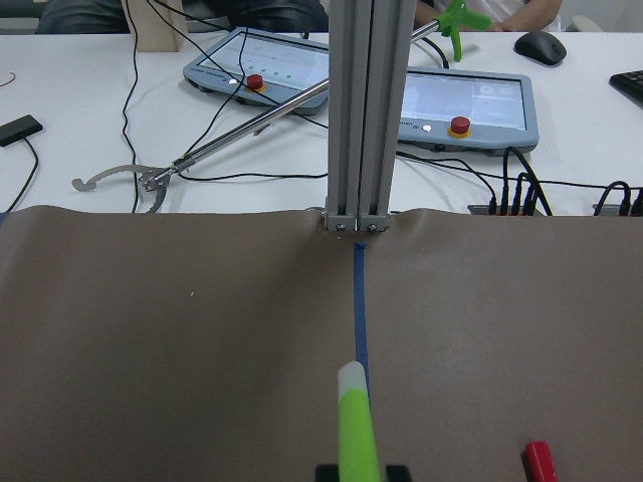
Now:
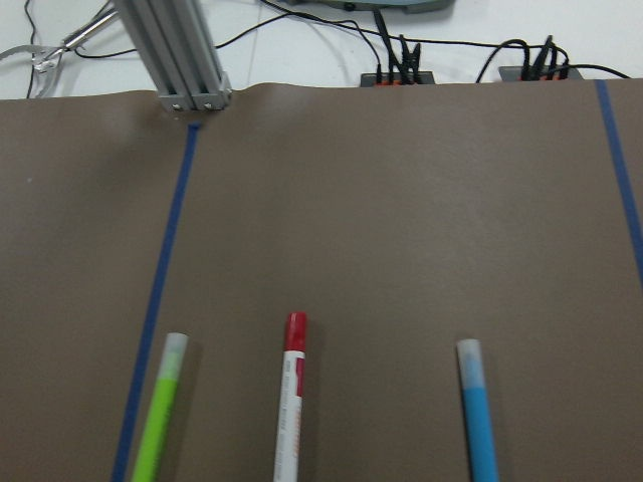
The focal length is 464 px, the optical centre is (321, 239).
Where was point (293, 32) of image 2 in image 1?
hidden
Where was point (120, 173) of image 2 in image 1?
[291, 288]
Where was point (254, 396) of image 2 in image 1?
out of view
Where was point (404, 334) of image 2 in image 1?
out of view
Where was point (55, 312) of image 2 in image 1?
[249, 439]
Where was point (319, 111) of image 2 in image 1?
[477, 236]
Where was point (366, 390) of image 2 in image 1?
out of view
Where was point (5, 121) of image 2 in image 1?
[155, 233]
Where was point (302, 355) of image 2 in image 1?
out of view
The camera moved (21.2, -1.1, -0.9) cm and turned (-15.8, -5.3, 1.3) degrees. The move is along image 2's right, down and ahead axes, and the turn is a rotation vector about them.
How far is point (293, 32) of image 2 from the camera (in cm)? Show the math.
Same point in image 1: hidden, so can't triangulate
Estimated depth ≈ 67.8 cm
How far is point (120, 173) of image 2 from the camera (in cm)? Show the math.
Same point in image 1: (291, 288)
Lens distortion: small
With the camera's turn undone = (291, 288) rotated by (15.8, 5.3, -1.3) degrees = (334, 159)
Parallax in x = 334 - 120 = 214 px
Pixels from centre = 334 - 321 = 13 px
Depth = (focal length × move right - pixels from centre × move ahead) / parallax = (464 × 21.2 - 13 × (-0.9)) / 214 = (9836.8 - (-11.7)) / 214 = 9848.5 / 214 = 46.0 cm
